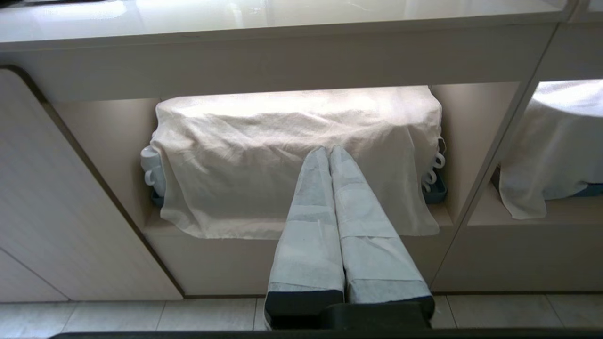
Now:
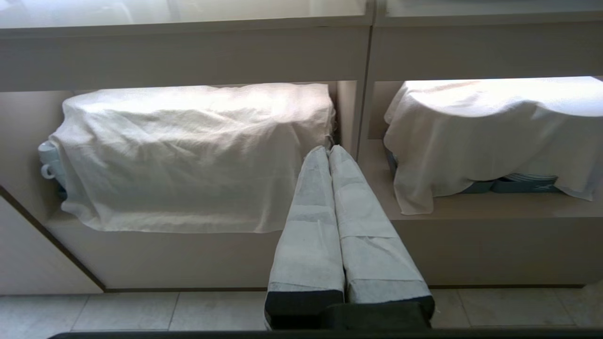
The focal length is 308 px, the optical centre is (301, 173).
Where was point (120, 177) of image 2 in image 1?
[220, 183]
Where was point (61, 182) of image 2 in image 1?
[157, 189]
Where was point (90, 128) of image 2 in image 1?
[190, 133]
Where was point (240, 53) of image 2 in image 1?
[411, 54]
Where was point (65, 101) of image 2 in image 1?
[158, 106]
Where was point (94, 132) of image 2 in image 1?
[195, 136]
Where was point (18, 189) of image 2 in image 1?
[123, 197]
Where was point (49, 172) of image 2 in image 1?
[151, 178]
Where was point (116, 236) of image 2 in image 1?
[212, 243]
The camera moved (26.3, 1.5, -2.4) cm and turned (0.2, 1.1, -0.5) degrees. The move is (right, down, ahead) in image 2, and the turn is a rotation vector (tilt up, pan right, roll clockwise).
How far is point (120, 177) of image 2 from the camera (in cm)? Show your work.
Same point in image 1: (220, 183)
Lens distortion: small
With the camera's turn undone = (220, 183) rotated by (-0.2, -1.1, 0.5) degrees = (214, 183)
Parallax in x = 214 − 120 = 94 px
Pixels from centre = 214 − 301 = -87 px
Depth = (focal length × move right − pixels from centre × move ahead) / parallax = (308 × 26.3 − (-87) × (-2.4)) / 94 = (8100.4 − 208.8) / 94 = 7891.6 / 94 = 84.0 cm
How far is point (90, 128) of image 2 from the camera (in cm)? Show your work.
Same point in image 1: (190, 133)
Lens distortion: small
With the camera's turn undone = (190, 133) rotated by (-0.2, -1.1, 0.5) degrees = (184, 133)
Parallax in x = 184 − 90 = 94 px
Pixels from centre = 184 − 301 = -117 px
Depth = (focal length × move right − pixels from centre × move ahead) / parallax = (308 × 26.3 − (-117) × (-2.4)) / 94 = (8100.4 − 280.8) / 94 = 7819.6 / 94 = 83.2 cm
